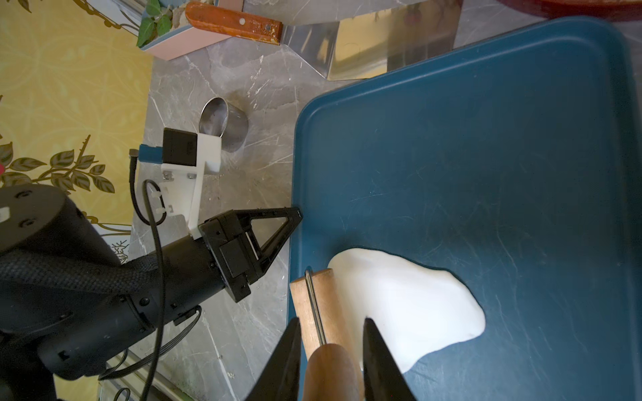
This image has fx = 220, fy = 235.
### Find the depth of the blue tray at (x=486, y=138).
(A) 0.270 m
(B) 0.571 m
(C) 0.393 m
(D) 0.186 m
D

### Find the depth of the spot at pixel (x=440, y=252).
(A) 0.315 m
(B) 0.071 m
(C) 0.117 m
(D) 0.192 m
D

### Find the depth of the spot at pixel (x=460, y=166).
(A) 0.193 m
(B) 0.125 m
A

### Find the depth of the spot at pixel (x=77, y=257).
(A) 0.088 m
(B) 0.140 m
B

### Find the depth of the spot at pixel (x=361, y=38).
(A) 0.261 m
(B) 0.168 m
A

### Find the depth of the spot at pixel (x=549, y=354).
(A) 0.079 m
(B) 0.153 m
B

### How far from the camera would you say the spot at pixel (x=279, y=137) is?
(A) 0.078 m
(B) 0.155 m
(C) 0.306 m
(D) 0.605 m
C

